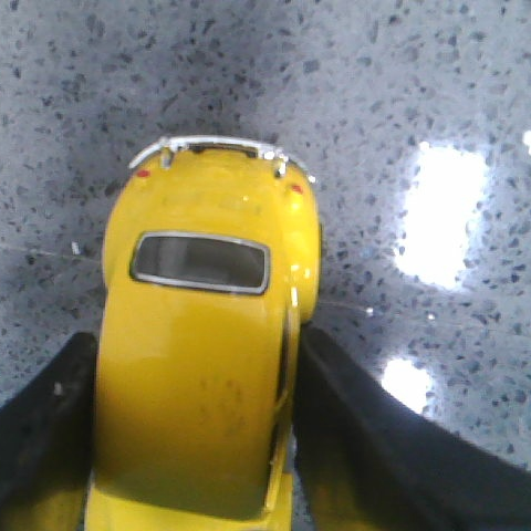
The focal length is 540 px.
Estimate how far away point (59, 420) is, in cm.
8.2
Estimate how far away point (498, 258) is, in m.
0.120
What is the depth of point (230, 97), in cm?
12.6
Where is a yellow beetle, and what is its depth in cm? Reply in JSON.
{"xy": [211, 259], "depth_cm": 9.9}
